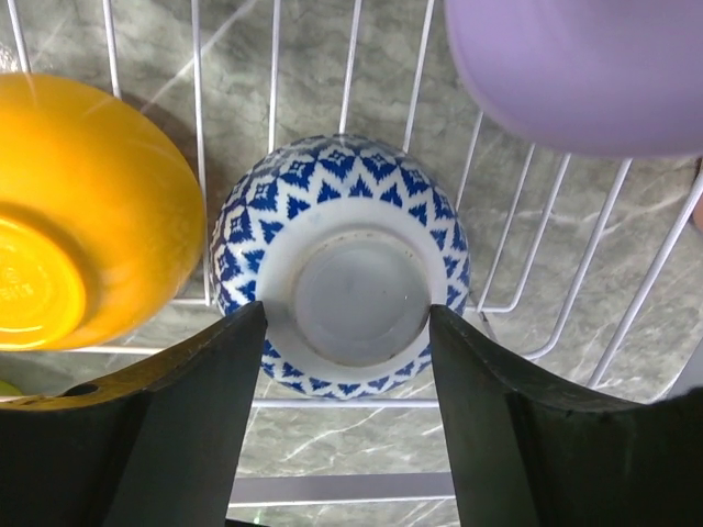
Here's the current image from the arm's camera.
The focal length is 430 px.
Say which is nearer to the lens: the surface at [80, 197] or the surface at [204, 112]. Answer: the surface at [80, 197]
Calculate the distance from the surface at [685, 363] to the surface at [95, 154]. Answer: approximately 39.5 cm
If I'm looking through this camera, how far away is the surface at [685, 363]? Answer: approximately 32.1 cm
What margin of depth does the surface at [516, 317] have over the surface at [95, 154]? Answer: approximately 13.6 cm
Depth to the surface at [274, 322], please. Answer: approximately 14.7 cm
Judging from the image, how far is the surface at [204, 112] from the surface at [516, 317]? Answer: approximately 21.7 cm
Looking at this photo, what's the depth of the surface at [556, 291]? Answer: approximately 27.1 cm
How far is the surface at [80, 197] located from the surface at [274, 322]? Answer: approximately 7.3 cm
